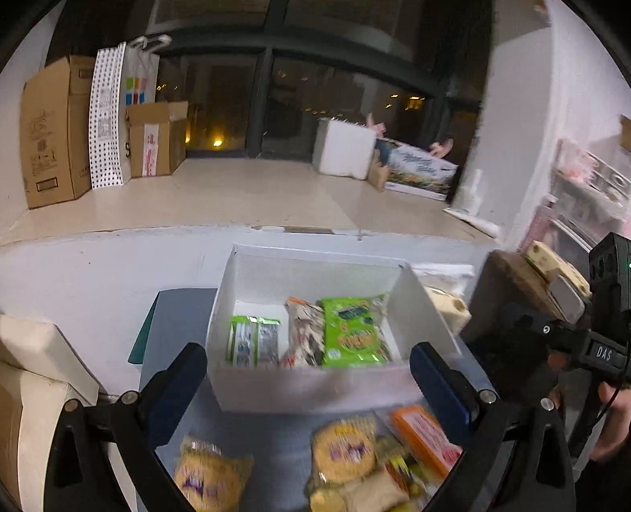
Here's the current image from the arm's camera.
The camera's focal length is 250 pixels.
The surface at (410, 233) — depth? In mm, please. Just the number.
498

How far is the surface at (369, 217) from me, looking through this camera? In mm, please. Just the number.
525

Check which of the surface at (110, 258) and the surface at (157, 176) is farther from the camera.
surface at (157, 176)

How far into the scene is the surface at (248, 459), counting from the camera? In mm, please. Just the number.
201

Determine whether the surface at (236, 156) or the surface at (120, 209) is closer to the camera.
surface at (120, 209)

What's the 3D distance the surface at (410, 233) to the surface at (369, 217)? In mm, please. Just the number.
95

